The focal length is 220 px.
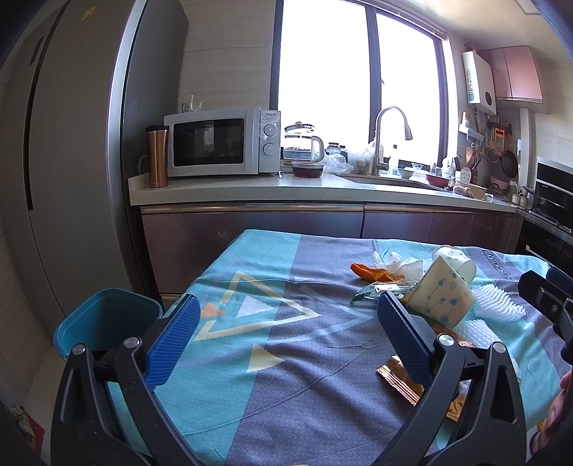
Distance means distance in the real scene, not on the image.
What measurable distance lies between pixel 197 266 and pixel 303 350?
563 millimetres

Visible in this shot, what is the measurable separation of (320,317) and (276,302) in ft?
0.202

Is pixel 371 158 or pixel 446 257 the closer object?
pixel 446 257

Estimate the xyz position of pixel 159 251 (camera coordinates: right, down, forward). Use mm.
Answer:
(-419, 64, 632)

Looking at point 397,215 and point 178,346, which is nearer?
point 178,346

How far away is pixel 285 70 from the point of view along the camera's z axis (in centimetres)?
107.5

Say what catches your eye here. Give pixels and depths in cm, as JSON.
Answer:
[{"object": "teal bin", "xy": [107, 323], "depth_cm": 31.4}]

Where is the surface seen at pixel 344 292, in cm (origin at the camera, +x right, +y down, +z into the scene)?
(8.0, 8.5, 29.8)

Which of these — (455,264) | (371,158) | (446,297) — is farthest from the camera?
(371,158)

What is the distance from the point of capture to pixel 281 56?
1034 mm

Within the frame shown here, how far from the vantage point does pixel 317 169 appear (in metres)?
0.865

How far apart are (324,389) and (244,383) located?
0.238 ft

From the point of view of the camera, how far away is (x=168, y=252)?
639 millimetres

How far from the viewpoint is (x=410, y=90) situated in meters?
1.222

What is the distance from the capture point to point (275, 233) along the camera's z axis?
500 millimetres

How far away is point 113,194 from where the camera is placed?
469 millimetres

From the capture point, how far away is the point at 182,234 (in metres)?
0.626

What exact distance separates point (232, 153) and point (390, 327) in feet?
2.507
